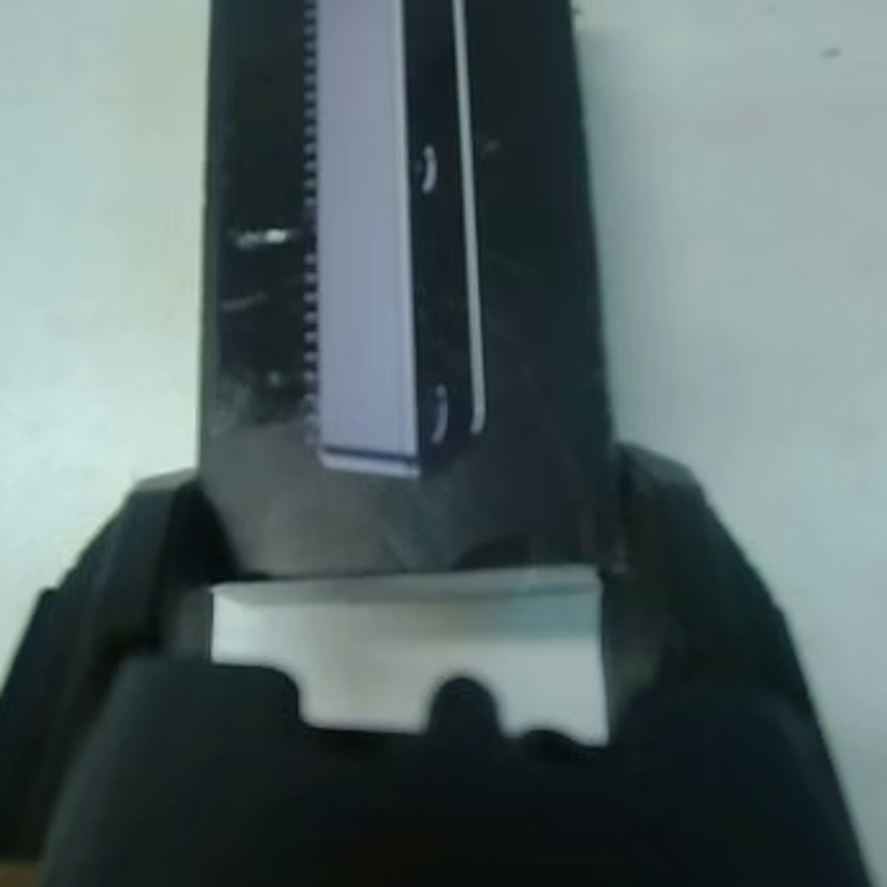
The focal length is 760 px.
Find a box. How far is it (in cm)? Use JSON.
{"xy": [404, 384], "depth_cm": 10.2}
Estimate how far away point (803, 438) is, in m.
0.138
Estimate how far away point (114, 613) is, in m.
0.076
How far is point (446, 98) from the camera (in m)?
0.109
